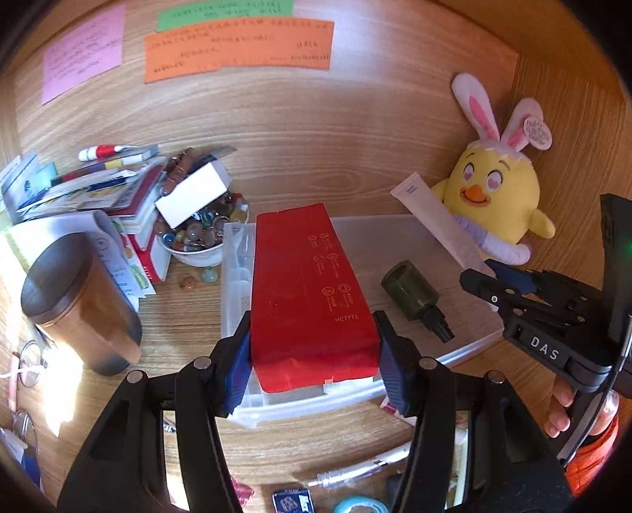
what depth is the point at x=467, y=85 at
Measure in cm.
22.1
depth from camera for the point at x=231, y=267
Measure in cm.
17.5
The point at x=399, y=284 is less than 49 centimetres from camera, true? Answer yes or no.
Yes
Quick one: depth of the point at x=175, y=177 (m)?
0.187
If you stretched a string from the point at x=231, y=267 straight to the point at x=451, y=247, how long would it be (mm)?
177
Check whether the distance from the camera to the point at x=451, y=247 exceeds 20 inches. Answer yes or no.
No
